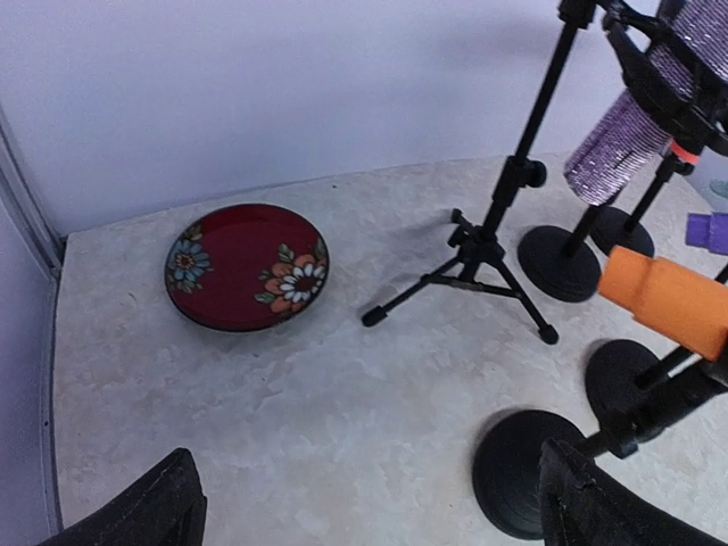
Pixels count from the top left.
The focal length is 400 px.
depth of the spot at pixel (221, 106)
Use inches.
Somewhere near 14.4 in.

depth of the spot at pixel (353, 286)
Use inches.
Somewhere near 15.3 in.

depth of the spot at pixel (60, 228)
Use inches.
Somewhere near 15.2 in.

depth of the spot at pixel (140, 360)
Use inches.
Somewhere near 12.2 in.

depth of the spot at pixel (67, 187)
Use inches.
Somewhere near 13.9 in.

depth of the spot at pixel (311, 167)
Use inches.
Somewhere near 18.6 in.

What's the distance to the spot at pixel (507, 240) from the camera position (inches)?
I'd estimate 18.1 in.

